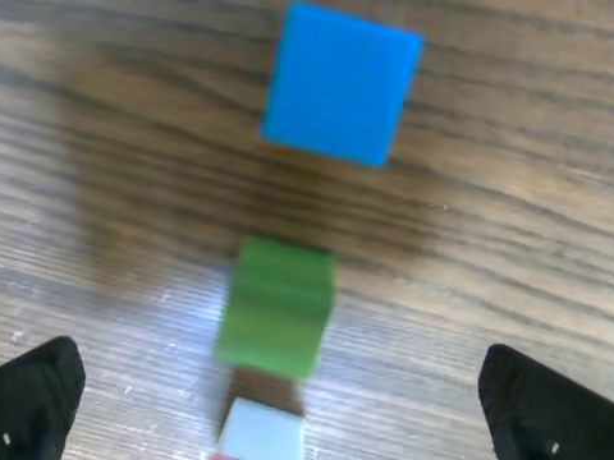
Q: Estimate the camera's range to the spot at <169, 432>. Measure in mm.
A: 150
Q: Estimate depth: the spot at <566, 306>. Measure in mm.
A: 132
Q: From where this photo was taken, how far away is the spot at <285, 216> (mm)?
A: 121
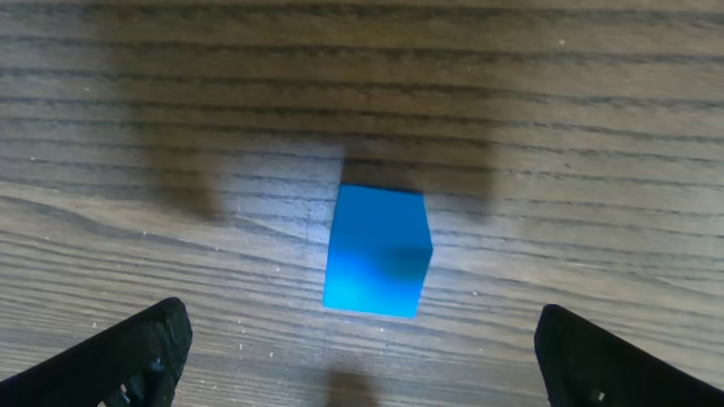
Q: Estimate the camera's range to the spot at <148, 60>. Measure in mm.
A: 98
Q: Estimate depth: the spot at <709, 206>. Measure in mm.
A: 113
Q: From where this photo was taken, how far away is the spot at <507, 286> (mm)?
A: 131
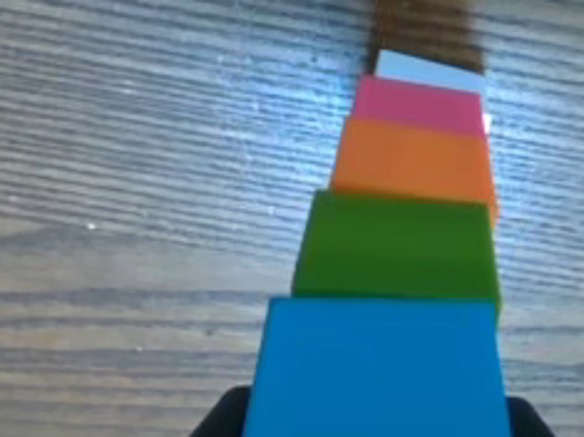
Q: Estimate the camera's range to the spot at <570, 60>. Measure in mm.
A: 184
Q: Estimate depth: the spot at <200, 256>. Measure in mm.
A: 224
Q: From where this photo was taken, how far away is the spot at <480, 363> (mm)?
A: 84
